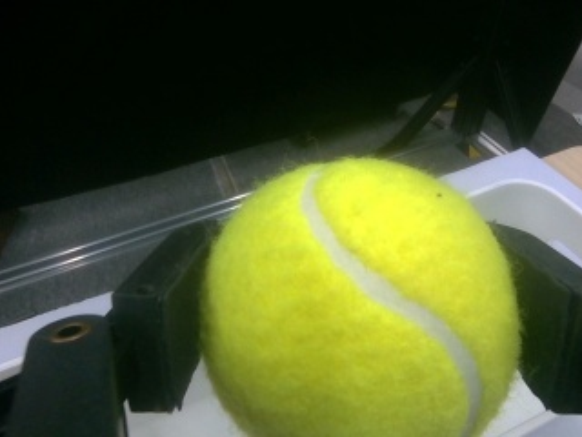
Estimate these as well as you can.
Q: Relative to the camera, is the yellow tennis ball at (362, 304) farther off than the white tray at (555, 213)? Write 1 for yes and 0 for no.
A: 0
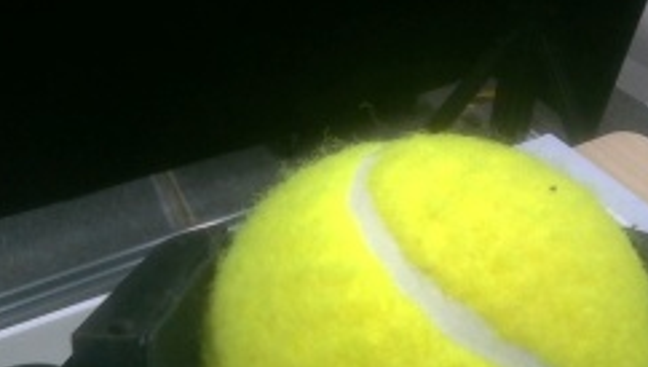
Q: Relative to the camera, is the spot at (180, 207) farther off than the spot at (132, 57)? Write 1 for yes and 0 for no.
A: 1
